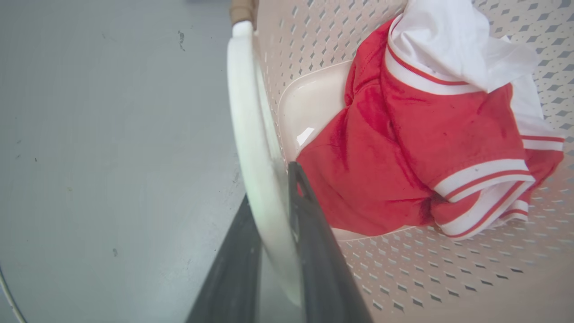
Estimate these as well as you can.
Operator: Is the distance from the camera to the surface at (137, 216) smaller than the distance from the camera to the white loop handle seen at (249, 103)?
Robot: Nope.
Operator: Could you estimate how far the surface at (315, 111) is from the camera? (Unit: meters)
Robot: Approximately 0.24 meters.
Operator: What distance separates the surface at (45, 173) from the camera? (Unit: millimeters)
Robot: Approximately 226 millimeters.
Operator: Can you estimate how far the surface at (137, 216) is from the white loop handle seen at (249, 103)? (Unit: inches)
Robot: Approximately 9 inches.
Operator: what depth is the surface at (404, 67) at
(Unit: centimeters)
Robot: Approximately 18 centimeters.
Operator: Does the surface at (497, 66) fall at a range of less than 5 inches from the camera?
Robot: Nope.
